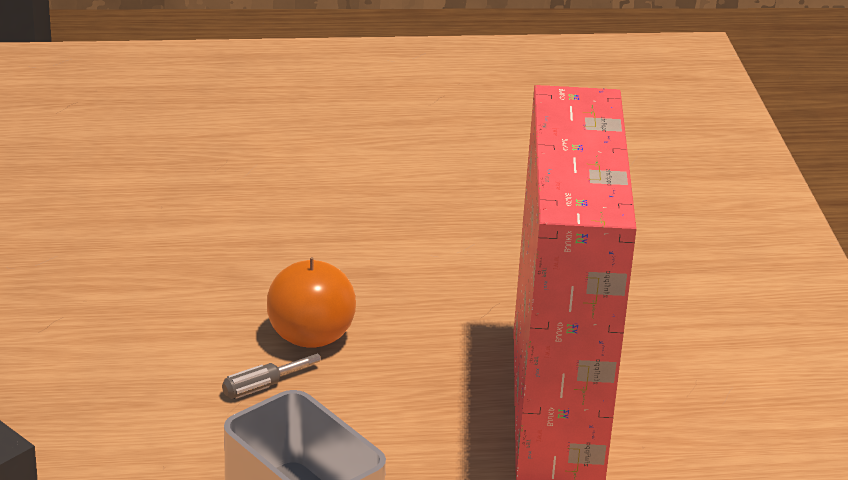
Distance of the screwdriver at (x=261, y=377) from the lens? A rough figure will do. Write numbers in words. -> one hundred thirty-seven centimetres
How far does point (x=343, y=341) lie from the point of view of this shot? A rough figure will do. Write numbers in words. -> one hundred forty-three centimetres
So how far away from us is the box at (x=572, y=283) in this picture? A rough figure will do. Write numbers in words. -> one hundred twenty-one centimetres
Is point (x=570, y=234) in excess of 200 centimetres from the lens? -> nope
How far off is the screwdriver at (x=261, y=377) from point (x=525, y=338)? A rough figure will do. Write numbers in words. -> twenty-one centimetres
